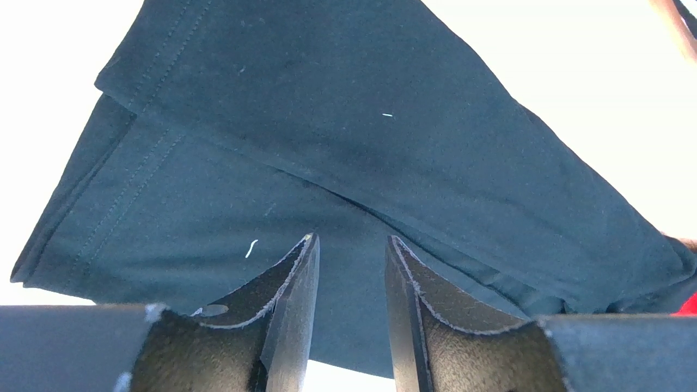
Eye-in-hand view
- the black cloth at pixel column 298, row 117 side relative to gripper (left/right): Left.
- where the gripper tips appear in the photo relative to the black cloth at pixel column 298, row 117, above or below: Below.
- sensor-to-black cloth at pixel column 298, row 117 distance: 203 millimetres.
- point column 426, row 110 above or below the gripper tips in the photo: Above.
